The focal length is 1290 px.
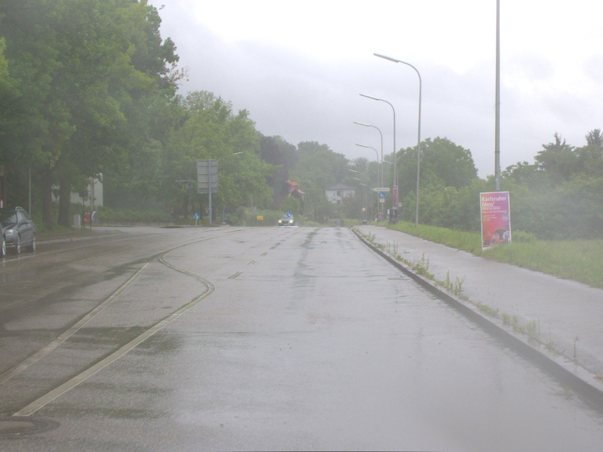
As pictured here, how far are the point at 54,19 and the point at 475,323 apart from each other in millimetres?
32045

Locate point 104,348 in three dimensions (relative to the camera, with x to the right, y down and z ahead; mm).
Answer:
(-2046, 1265, 13496)

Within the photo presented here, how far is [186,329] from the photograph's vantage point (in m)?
15.4

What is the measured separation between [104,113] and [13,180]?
1319cm

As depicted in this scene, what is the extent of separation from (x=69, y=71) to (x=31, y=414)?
1549 inches

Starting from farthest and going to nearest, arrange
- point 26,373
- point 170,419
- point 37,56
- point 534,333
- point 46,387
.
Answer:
point 37,56, point 534,333, point 26,373, point 46,387, point 170,419

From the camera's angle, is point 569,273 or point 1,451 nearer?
point 1,451

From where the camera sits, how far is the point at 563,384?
11.5 metres

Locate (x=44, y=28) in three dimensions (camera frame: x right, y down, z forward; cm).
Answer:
(-931, -713, 4700)

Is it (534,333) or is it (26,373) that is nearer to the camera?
(26,373)

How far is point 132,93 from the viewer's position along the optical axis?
2055 inches

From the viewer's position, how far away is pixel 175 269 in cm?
2855

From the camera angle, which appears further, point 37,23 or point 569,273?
point 37,23

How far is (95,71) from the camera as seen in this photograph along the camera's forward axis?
48789mm

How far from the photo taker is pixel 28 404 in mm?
10094

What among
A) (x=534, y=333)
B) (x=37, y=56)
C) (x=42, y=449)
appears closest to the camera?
(x=42, y=449)

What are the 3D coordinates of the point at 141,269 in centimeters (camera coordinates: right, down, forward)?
(-353, 95, 2847)

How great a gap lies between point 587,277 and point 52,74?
93.3ft

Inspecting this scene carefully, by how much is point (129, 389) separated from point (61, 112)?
3813 cm

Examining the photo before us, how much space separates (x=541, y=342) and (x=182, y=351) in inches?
146

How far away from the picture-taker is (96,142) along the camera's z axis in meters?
50.7

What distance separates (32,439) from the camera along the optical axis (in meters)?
8.27

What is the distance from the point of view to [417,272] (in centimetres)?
2858
